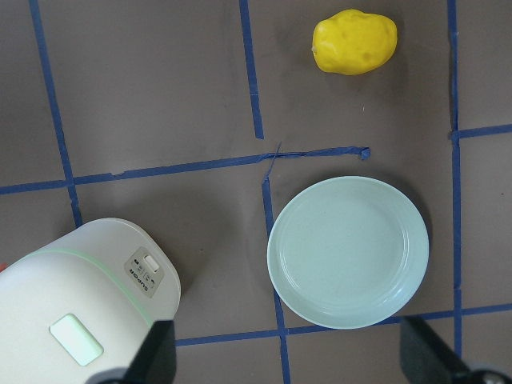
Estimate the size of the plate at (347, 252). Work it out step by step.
Physical size: about 19.6 cm
Edge pixels: (267, 252), (428, 252)
Size in the image = 428 - 267 = 161 px
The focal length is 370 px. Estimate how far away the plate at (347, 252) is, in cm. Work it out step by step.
Distance from the camera = focal length * physical size / size in the image = 370 * 19.6 / 161 = 45.0 cm
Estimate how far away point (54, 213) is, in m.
0.472
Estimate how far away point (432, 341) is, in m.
0.124
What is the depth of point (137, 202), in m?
0.466
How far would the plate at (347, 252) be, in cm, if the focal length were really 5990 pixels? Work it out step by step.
Distance from the camera = focal length * physical size / size in the image = 5990 * 19.6 / 161 = 729.2 cm
